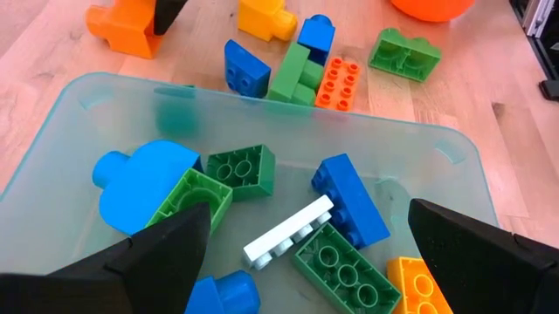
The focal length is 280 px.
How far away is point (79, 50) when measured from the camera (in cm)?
25.6

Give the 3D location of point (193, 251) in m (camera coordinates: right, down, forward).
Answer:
(-0.029, 0.030, 0.091)

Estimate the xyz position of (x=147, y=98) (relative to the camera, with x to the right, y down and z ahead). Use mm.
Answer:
(-85, -39, 178)

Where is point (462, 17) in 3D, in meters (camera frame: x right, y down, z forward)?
(0.243, -0.191, 0.376)

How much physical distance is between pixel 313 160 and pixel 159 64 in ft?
0.554

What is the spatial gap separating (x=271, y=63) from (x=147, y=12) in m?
0.118

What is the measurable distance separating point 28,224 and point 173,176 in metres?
0.073

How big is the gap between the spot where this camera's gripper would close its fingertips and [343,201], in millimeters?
86

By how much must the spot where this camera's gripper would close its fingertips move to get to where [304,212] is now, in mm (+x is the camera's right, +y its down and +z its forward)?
(4, 15, 73)

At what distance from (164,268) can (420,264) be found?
6.73 inches

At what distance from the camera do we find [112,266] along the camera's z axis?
60 millimetres

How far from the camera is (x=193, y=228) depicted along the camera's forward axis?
9.1 cm

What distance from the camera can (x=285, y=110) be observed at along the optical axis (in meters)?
0.179

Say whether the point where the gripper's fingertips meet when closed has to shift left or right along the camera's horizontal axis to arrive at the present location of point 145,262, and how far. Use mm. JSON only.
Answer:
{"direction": "left", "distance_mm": 42}

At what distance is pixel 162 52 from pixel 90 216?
16.3 cm

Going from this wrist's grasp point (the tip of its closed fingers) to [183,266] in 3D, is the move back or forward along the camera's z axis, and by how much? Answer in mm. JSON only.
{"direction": "back", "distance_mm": 24}

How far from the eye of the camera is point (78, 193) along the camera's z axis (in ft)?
0.574

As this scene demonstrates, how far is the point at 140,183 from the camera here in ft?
0.567

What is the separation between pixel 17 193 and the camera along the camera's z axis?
0.132 m

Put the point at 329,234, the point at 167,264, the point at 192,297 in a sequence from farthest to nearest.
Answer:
the point at 329,234 → the point at 192,297 → the point at 167,264

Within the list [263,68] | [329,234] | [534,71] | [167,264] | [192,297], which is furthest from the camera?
[534,71]

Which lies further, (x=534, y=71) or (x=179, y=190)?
(x=534, y=71)

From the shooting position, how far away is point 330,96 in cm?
24.5

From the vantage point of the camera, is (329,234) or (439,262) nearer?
(439,262)

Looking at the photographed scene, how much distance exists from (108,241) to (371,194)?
0.635ft

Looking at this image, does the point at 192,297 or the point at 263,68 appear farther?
the point at 263,68

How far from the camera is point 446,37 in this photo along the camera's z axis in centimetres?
35.0
